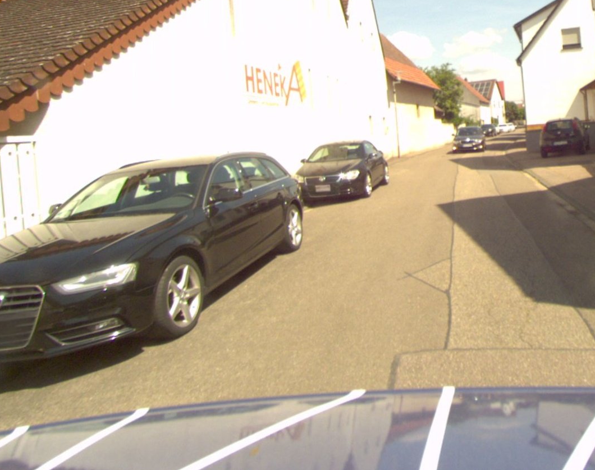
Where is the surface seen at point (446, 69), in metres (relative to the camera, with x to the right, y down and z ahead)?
(14.22, -15.56, 46.03)

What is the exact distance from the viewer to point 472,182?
43.8ft

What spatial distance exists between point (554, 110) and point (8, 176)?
25.0 m

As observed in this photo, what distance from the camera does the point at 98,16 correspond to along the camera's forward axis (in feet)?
27.4

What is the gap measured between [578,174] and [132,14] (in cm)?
1087

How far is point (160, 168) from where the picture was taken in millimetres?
8565

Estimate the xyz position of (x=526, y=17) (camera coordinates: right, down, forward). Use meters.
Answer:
(13.15, -12.42, 26.01)

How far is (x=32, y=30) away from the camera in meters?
8.70

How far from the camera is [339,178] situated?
38.8 feet

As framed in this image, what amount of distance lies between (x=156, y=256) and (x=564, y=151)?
19.2 metres

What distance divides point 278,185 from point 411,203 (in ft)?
15.1

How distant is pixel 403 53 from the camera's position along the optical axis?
3812 cm

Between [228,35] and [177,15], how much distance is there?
1894 millimetres

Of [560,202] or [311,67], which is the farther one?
[311,67]

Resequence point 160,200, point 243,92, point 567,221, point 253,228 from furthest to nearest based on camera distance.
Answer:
1. point 243,92
2. point 567,221
3. point 160,200
4. point 253,228

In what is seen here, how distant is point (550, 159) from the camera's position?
16.9 meters

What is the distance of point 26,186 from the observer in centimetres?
666

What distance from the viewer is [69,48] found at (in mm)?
7187

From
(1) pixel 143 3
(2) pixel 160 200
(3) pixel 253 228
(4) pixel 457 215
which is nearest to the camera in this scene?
(3) pixel 253 228

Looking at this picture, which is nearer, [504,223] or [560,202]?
[504,223]

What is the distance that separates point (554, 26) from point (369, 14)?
10005 mm

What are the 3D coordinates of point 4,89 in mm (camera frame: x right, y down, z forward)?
(-2902, -1580, 6272)

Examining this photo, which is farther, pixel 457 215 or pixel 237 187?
pixel 457 215
